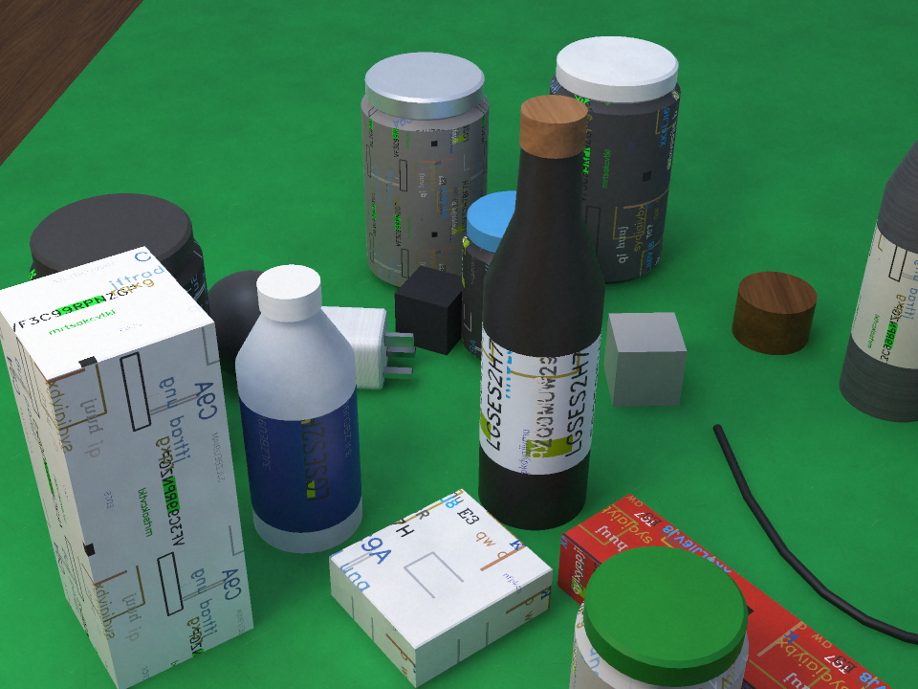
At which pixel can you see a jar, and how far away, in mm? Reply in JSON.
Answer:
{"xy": [660, 624], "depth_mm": 489}

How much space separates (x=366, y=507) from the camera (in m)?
0.680

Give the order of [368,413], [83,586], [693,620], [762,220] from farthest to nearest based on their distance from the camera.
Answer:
[762,220]
[368,413]
[83,586]
[693,620]

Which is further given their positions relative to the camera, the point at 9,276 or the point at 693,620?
the point at 9,276

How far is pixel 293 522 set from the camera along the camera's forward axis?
639 millimetres

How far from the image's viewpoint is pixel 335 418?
0.609m

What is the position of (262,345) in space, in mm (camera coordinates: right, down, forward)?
(-94, 1, 592)

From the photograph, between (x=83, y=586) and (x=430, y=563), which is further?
(x=430, y=563)

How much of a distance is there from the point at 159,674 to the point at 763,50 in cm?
87.8

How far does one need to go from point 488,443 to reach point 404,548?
2.90 inches

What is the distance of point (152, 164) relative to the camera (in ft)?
3.292

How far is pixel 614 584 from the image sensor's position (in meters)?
0.506

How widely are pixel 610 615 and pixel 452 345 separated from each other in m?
0.331

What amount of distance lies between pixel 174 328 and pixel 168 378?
0.84 inches

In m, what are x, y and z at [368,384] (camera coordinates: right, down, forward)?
(-0.055, 0.024, 0.756)

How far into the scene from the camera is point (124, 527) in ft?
1.735

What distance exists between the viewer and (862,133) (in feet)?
3.479

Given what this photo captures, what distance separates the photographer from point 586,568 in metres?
0.605
